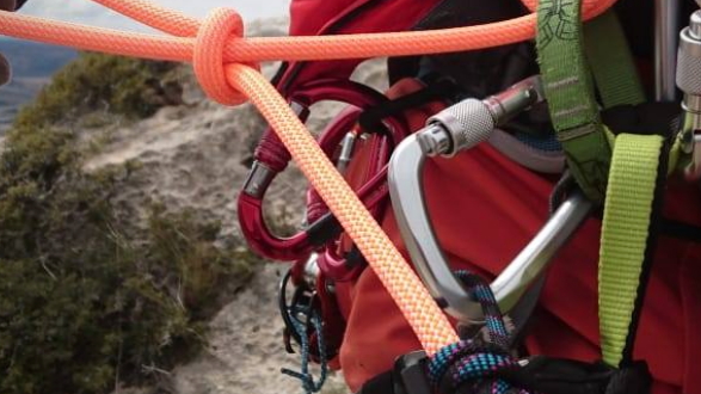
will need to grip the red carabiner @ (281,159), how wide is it Roughly 6.5 centimeters.
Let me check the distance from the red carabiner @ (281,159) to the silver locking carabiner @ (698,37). Roughly 22.4 centimeters.
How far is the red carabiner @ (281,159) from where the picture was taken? Roughly 46.5 centimeters.
